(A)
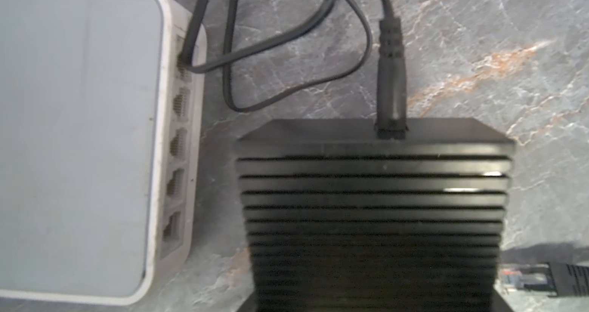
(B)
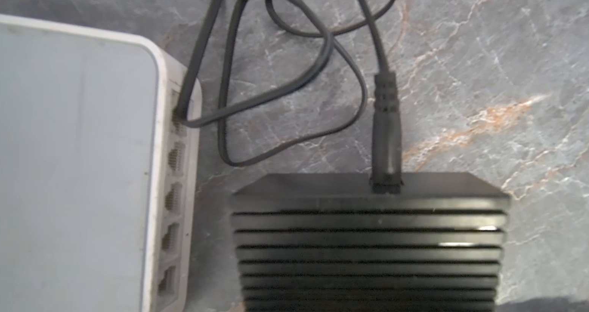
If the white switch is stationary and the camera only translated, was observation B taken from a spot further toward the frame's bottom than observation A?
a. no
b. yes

a

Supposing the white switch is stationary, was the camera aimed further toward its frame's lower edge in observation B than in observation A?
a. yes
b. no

b

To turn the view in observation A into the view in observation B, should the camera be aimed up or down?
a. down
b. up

b

